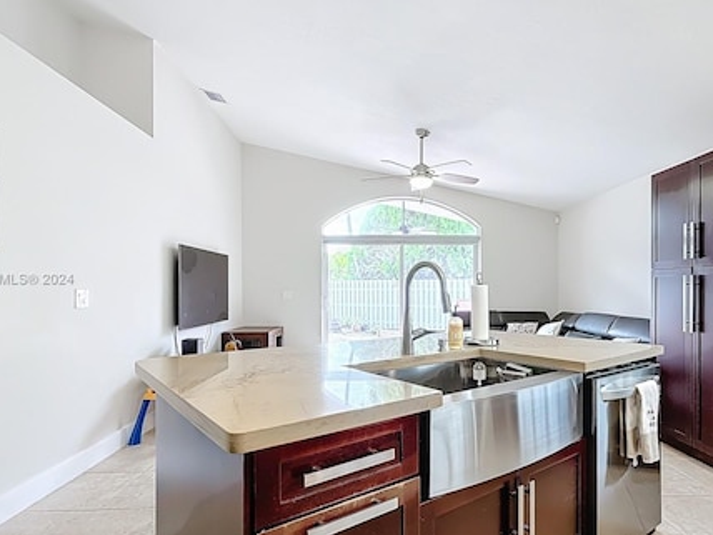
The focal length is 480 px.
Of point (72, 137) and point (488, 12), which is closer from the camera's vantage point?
point (488, 12)

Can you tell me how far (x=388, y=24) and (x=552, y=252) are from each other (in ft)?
15.8

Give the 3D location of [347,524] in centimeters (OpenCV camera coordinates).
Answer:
(-2, 58, 107)

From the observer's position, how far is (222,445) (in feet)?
3.01

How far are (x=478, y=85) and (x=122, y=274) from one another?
2893mm

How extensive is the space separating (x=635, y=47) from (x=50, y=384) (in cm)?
376

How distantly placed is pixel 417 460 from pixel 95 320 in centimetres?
287

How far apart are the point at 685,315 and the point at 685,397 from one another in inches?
22.0

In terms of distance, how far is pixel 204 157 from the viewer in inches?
206

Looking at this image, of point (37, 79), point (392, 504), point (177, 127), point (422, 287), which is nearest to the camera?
point (392, 504)

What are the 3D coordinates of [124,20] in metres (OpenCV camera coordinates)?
(-1.72, -1.84, 3.78)

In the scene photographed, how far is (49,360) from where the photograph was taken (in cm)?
292

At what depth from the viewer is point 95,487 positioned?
291 centimetres

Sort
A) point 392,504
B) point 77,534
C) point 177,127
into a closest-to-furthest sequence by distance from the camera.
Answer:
point 392,504
point 77,534
point 177,127

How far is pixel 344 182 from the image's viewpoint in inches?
259

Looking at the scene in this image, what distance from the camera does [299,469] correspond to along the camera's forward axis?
3.31 ft

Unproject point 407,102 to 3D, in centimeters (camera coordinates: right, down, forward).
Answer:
(42, -131, 384)

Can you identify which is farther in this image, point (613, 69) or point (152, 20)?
point (152, 20)

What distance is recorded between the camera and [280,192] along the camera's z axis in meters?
6.60

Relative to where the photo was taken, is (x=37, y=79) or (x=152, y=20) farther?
(x=152, y=20)

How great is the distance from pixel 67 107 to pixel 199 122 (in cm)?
209

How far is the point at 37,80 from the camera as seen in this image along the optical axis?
9.32ft

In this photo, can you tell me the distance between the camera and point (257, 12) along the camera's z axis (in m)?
3.06
